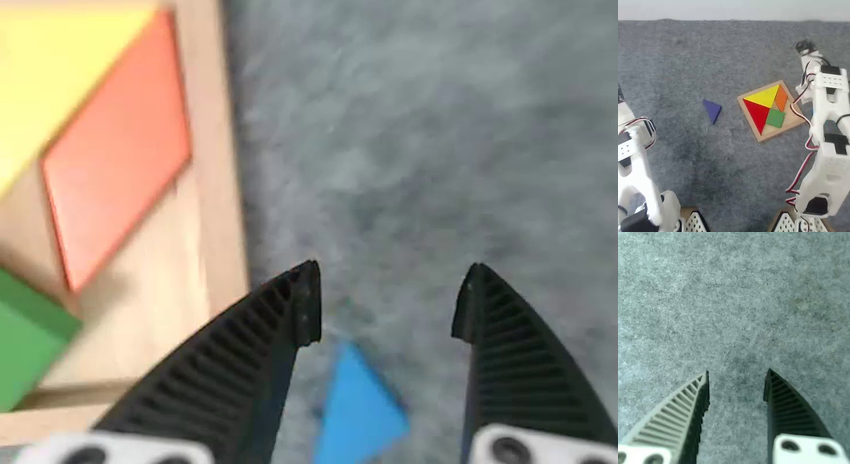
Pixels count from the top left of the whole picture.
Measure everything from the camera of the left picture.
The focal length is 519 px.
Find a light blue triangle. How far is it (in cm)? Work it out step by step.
Location: (357, 415)
Opposite edges: (324, 405), (409, 426)
Size in the image = √((409 - 324)² + (426 - 405)²) = 88 px
Actual size ≈ 2.6 cm
Distance = focal length · actual size / size in the image = 519 · 2.6 / 88 = 15.3 cm
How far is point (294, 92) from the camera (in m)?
0.135
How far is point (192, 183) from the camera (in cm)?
13.3
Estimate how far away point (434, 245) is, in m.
0.147
